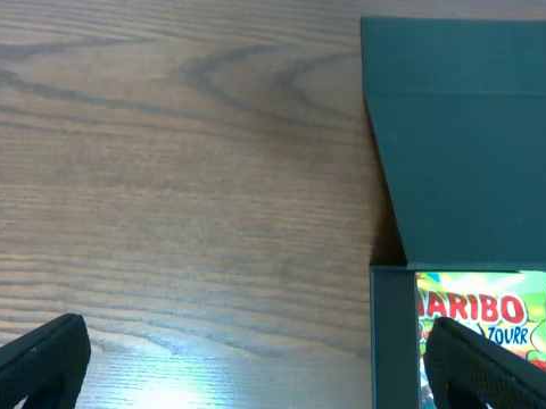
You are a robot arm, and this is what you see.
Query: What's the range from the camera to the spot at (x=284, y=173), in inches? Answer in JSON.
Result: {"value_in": 13.4}
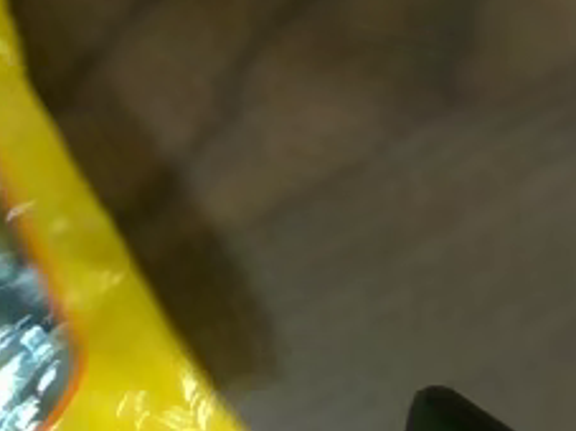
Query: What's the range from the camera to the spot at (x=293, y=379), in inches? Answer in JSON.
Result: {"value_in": 5.9}
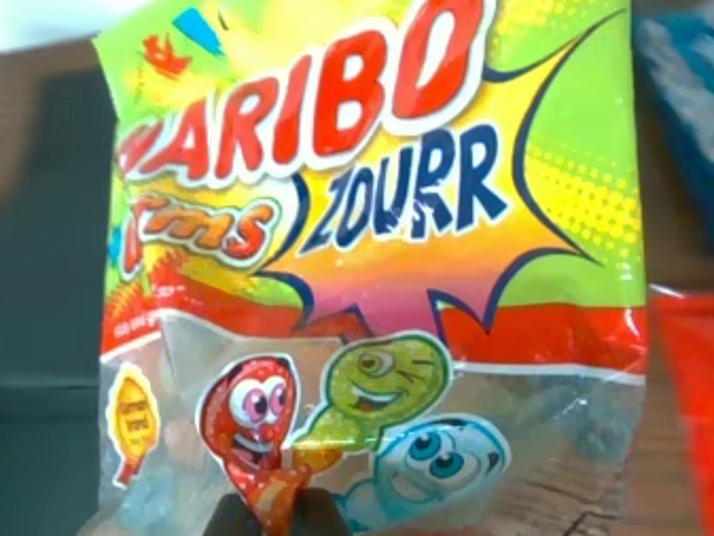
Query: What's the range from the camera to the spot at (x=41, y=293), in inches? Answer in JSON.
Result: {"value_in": 13.3}
